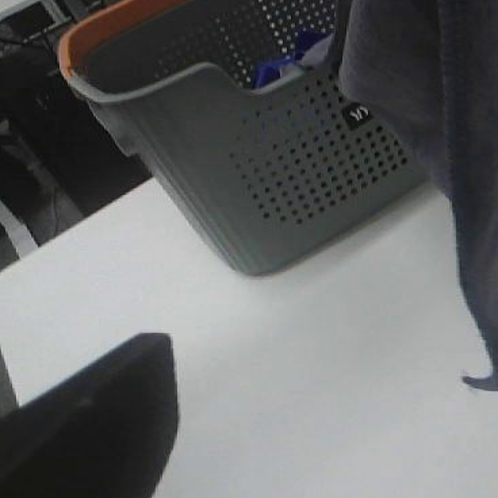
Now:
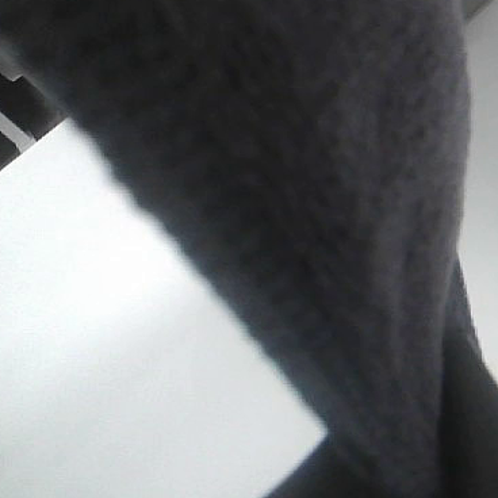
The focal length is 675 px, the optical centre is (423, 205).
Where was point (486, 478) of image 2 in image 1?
on the gripper
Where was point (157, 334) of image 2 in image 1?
[213, 371]
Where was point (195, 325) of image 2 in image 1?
[248, 364]
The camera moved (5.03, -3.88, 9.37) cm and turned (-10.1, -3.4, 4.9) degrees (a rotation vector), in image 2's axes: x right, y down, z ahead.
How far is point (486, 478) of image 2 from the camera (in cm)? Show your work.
Match in image 1: it moves with the camera, so can't triangulate
Estimated depth ≈ 7.3 cm
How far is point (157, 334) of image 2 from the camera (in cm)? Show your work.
Match in image 1: (213, 371)
Lens distortion: small
Corrected for the turn = (213, 371) rotated by (10.1, 3.4, -4.9) degrees = (271, 262)
Shift in x = 271 - 157 = 114 px
Pixels from centre = 271 - 423 = -152 px
Depth = (focal length * move right - pixels from centre * move ahead) / shift = (675 * 5.03 - (-152) * 9.37) / 114 = (3395.25 - (-1424.24)) / 114 = 4819.49 / 114 = 42.3 cm
